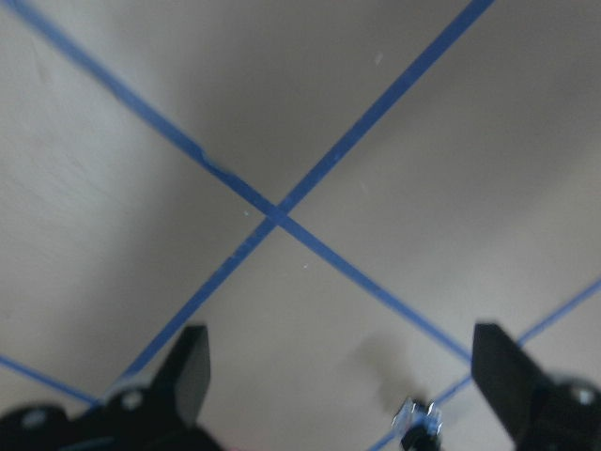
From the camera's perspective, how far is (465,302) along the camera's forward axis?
0.343m

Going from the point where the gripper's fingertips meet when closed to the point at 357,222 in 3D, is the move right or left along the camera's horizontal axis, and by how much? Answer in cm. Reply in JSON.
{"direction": "right", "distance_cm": 2.2}

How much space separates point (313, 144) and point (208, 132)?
65 millimetres

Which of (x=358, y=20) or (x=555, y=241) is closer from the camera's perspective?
(x=358, y=20)

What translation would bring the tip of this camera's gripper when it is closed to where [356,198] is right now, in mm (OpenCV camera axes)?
(21, -56, 136)

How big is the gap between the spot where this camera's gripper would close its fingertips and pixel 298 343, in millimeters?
201

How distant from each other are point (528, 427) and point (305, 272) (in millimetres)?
234

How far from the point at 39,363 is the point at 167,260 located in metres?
0.145

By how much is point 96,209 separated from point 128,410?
22.2 cm

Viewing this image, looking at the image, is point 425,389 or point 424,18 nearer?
point 424,18

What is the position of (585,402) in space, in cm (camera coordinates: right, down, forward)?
(6.0, 3.9, 9.5)

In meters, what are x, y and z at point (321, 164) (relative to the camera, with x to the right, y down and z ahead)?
(0.009, -0.038, 0.282)

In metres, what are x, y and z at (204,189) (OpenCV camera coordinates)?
(-0.067, -0.023, 0.285)

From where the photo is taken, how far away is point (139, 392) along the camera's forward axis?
0.341 feet

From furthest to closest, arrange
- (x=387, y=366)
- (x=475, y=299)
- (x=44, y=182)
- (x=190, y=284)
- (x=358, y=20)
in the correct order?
(x=387, y=366) > (x=475, y=299) > (x=190, y=284) > (x=44, y=182) > (x=358, y=20)

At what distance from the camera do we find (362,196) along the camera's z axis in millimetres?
295

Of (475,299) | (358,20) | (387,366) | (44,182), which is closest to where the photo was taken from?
(358,20)

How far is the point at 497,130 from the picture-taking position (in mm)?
278

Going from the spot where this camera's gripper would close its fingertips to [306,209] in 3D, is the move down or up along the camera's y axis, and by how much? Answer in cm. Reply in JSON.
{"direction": "up", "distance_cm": 4.8}

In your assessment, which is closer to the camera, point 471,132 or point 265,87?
point 265,87

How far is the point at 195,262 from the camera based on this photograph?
1.018ft

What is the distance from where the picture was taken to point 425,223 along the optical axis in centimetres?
30.7

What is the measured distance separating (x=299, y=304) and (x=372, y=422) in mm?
152

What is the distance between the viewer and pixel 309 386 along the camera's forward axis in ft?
1.230

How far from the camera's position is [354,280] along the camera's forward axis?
0.326 metres

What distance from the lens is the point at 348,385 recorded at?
14.86 inches

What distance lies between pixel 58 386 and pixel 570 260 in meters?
0.416
